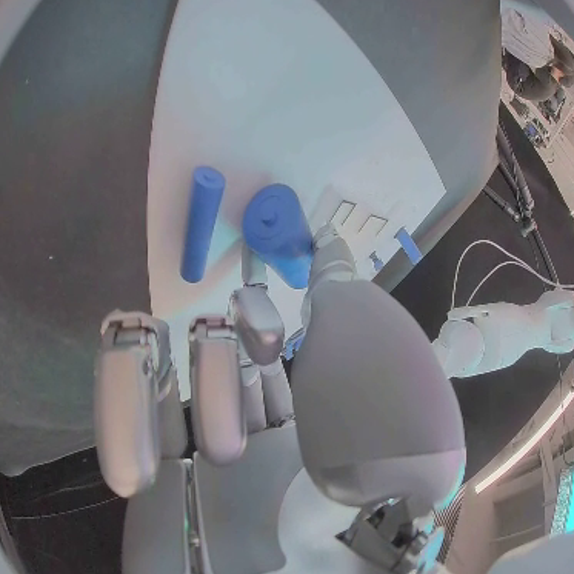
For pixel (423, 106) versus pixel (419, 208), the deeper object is pixel (419, 208).
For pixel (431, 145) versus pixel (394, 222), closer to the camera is pixel (431, 145).
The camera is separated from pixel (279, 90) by 74 mm.
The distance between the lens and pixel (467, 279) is 544 mm.
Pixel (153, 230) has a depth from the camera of 89 mm.
